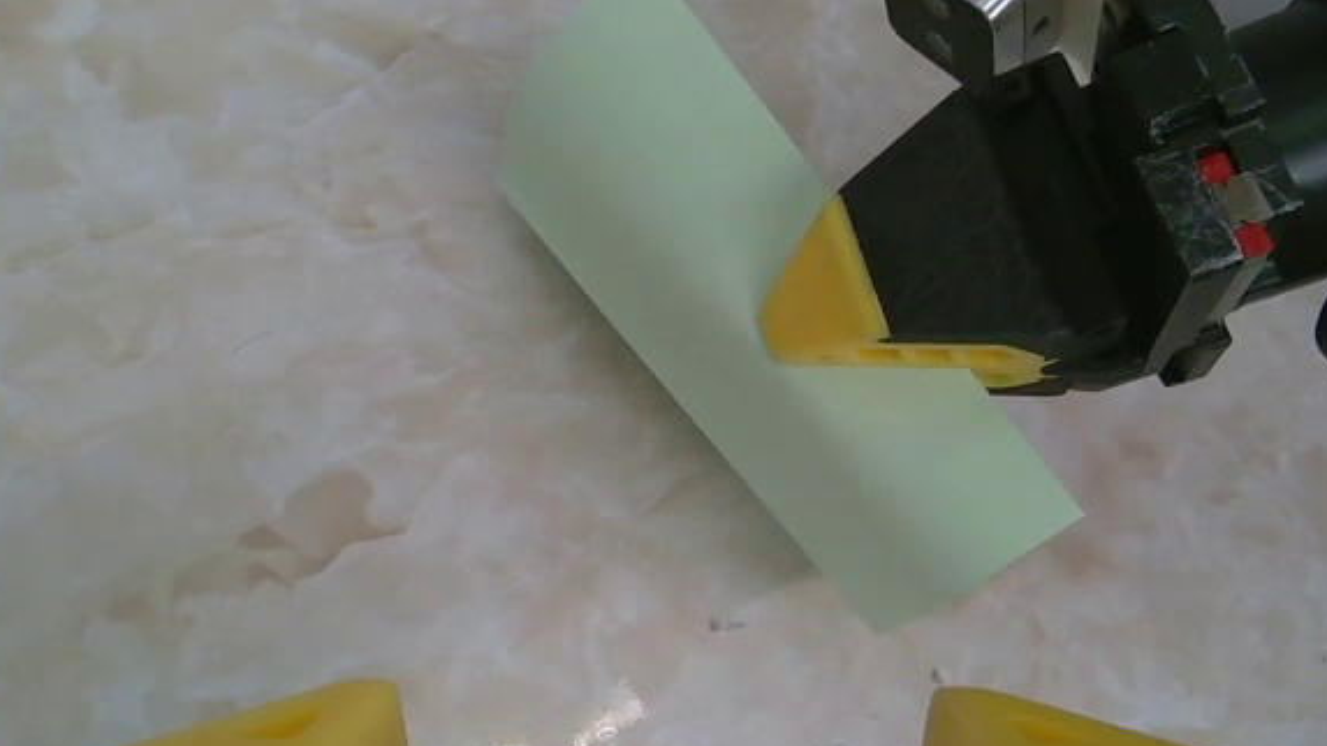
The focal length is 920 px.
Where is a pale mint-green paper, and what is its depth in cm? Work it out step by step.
Position in the image: (651, 167)
Edge pixels: (550, 42), (976, 585)
Span in the image = sqrt((976 - 550)**2 + (585 - 42)**2) = 690 px
Real span ~ 17.2 cm
Distance = focal length * real span / span in the image = 920 * 17.2 / 690 = 22.9 cm
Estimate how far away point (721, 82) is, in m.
0.221
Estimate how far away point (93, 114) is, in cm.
29.6
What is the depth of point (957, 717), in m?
0.085
